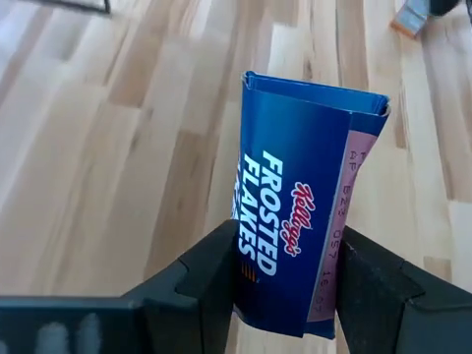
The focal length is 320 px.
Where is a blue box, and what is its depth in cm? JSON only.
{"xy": [277, 294], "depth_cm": 8.5}
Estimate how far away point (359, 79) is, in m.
0.417
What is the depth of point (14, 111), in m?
0.320
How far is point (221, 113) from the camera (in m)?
0.360
